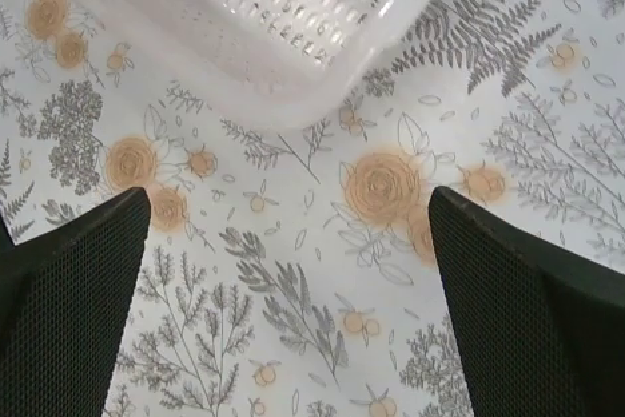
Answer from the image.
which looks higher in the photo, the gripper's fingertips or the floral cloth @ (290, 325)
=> The gripper's fingertips.
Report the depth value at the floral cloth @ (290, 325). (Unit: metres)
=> 0.306 m.
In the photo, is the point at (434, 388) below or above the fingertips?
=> Below.
